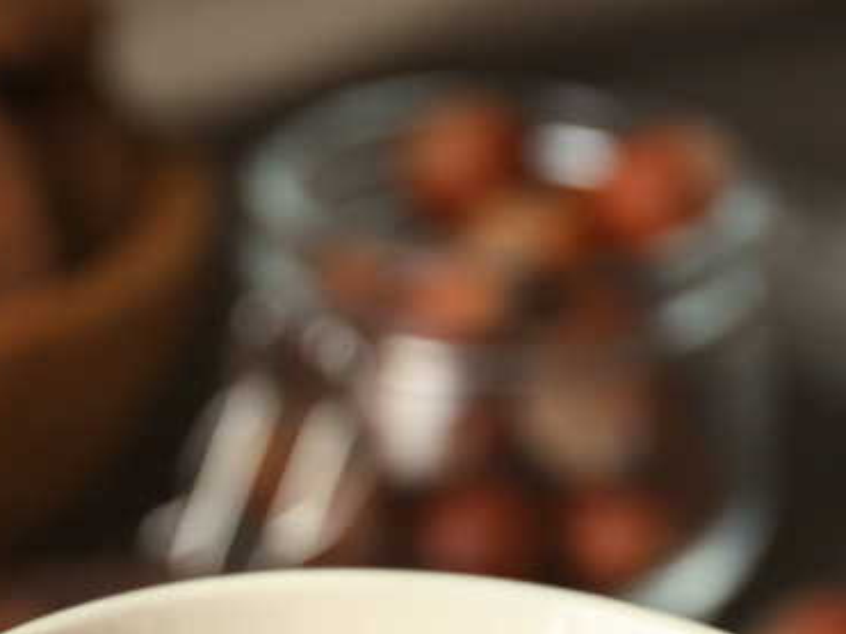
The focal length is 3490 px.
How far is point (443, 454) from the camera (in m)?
0.467
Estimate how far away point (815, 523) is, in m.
0.496
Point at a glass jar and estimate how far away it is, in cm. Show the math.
Location: (523, 338)
Opposite edges: (265, 140), (769, 527)
Size in the image = sqrt((769 - 265)**2 + (527 - 140)**2) = 635 px
Real size ~ 8.6 cm
Depth = focal length * real size / size in the image = 3490 * 8.6 / 635 = 47.3 cm
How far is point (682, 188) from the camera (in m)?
0.487
